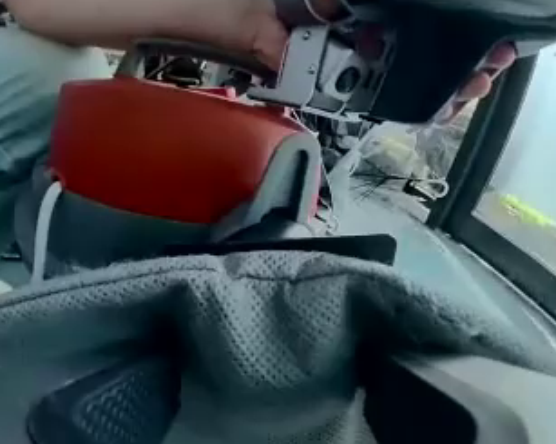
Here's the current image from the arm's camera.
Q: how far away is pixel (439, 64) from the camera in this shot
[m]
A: roughly 0.116m
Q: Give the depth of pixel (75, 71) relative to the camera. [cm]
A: roughly 20.9cm
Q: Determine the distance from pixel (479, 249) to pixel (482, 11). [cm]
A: roughly 137.6cm
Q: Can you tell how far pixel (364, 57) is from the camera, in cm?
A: roughly 14.1cm
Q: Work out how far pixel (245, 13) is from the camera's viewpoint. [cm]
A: roughly 16.4cm
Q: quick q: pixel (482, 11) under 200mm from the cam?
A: yes
